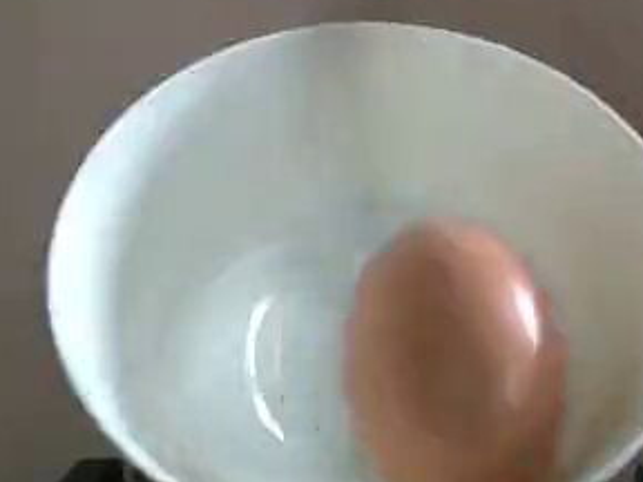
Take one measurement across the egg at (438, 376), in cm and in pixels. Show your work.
Physical size: about 4.4 cm
Opposite edges: (344, 376), (565, 376)
Size in pixels = 565 - 344 = 221 px
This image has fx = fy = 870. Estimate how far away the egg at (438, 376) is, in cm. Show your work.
Depth = focal length * physical size / size in pixels = 870 * 4.4 / 221 = 17.3 cm
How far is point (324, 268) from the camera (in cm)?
19.2
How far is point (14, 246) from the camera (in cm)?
20.6
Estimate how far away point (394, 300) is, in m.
0.174
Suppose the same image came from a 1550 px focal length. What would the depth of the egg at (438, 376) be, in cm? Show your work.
Depth = focal length * physical size / size in pixels = 1550 * 4.4 / 221 = 30.9 cm
